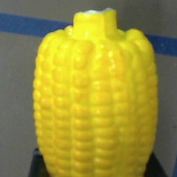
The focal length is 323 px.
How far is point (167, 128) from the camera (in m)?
0.184
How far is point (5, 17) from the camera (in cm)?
17.3
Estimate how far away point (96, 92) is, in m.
0.114
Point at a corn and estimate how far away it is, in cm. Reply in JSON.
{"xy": [95, 105], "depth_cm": 11.4}
